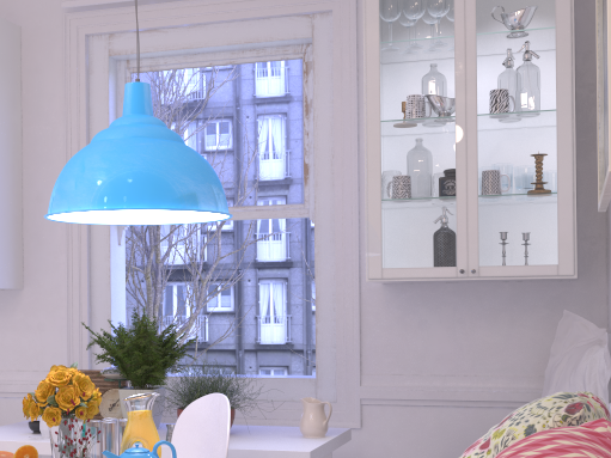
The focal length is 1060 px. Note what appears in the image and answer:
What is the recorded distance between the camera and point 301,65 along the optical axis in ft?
16.7

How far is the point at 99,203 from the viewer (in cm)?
292

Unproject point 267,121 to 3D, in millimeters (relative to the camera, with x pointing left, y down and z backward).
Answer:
(185, -510, -5096)

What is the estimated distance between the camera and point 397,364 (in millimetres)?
4722

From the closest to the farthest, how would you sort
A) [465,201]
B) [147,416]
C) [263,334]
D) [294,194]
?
[147,416]
[465,201]
[294,194]
[263,334]

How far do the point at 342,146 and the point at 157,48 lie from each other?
3.45ft

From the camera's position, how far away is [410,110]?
438cm

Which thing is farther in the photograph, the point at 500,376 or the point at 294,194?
the point at 294,194

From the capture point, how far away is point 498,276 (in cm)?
427

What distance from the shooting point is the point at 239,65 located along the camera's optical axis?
203 inches

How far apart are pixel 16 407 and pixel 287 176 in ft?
5.81

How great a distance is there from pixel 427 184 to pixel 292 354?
13.6 feet

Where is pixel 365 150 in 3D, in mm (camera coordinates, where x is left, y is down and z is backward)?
(-242, -322, -4427)

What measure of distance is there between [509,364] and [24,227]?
2.42m

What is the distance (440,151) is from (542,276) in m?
0.64

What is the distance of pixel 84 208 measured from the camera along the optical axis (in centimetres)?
294

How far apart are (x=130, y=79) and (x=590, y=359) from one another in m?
2.60

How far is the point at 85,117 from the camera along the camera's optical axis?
5166 mm

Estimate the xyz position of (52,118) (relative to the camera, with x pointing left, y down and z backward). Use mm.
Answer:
(1253, -544, -5207)

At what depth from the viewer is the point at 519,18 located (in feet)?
14.1

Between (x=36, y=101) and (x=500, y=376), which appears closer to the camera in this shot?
(x=500, y=376)

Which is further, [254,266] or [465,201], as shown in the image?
[254,266]

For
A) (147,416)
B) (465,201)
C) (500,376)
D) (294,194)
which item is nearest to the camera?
(147,416)
